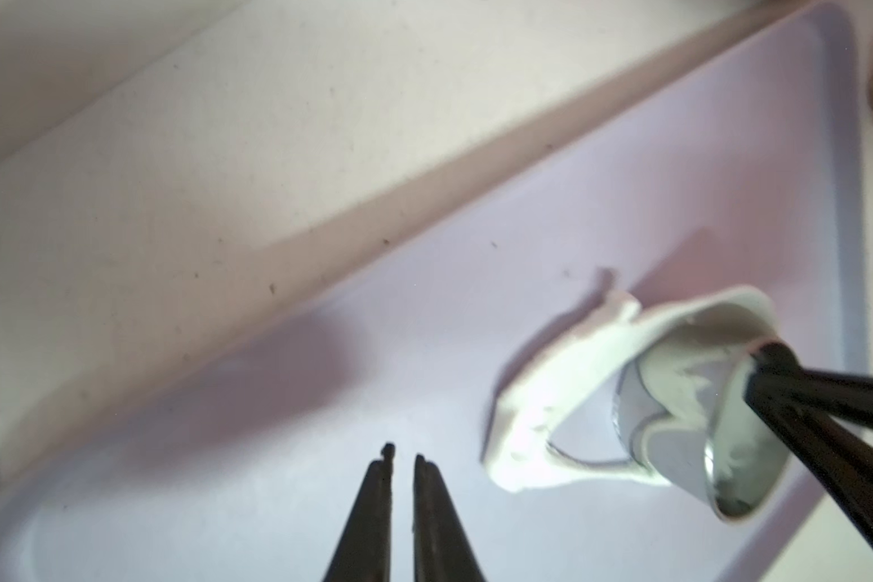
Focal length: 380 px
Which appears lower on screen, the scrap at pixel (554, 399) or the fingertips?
the fingertips
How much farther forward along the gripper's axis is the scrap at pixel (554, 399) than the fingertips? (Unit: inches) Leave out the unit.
1.9
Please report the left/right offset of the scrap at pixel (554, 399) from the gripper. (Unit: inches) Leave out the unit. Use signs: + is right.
+2.4
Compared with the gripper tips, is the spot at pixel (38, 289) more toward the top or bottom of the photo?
top
